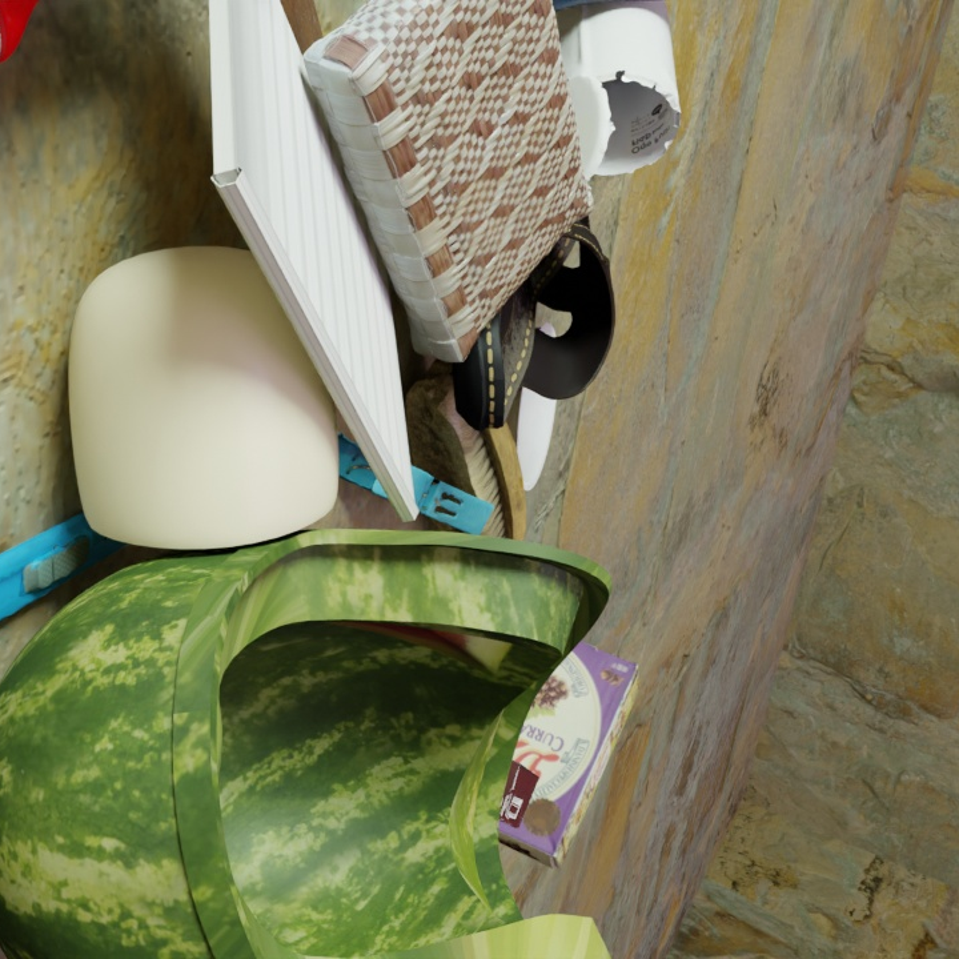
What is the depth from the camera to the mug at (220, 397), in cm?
46.7
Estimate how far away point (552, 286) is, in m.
0.68
